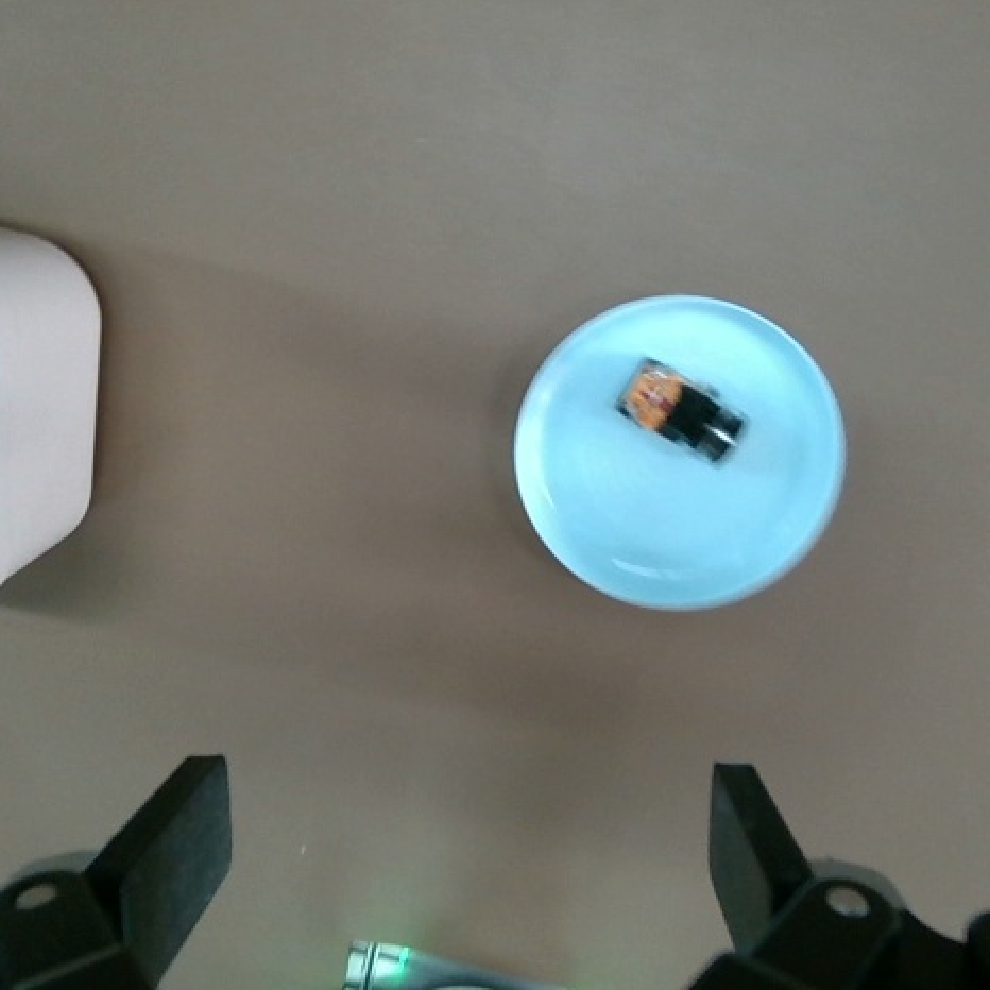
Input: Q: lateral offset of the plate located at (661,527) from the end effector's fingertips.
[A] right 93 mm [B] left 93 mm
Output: A
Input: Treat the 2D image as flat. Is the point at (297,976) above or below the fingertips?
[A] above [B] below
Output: B
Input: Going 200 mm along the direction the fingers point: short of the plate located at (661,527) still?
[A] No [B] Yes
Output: B
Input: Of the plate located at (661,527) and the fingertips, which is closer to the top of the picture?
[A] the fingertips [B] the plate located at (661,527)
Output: B
